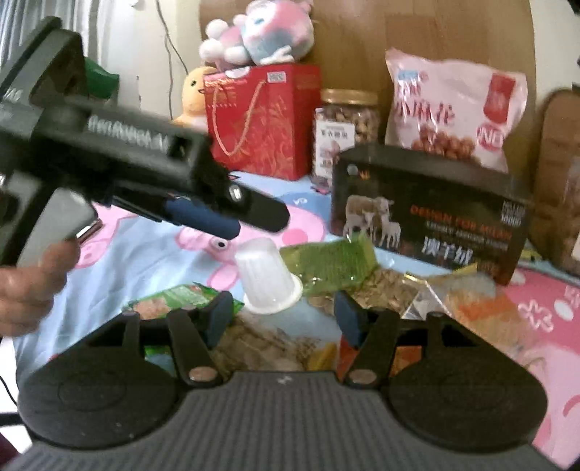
Give a pixel on the nut jar, and its distance along the optical axis in cm.
column 346, row 126, 35 cm
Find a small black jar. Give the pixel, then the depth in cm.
Not in the image.
what is distance of the surface at column 332, row 322 to the camera
A rough figure will do.
About 18 cm.
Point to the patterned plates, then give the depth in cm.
No patterned plates in view.
At which pixel can you see a green snack packet, and how far away, in cm?
column 328, row 266, 21 cm
Locate the red gift bag and estimate the distance from the camera (cm).
column 261, row 119, 41 cm
Is there a pink snack bag in this image? True or false?
True.
